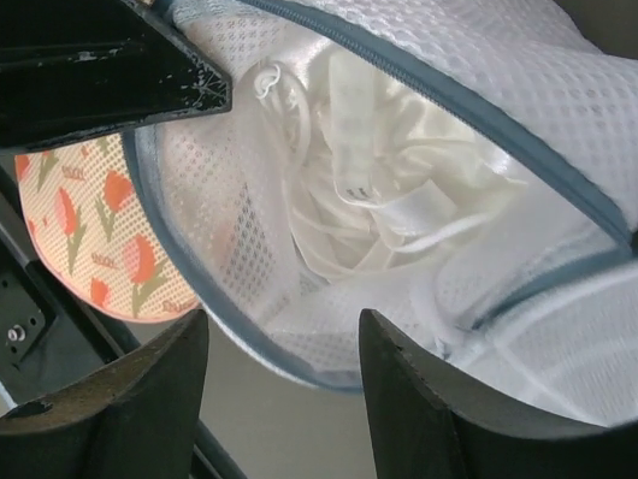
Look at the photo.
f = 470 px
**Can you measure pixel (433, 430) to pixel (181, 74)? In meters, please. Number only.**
0.132

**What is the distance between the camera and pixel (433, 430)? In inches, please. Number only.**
2.9

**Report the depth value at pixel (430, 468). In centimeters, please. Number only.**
7.4

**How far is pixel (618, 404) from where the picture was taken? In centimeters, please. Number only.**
18.4

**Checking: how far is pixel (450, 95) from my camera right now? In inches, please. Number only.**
4.4

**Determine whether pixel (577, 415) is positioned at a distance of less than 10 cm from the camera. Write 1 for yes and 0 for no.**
0

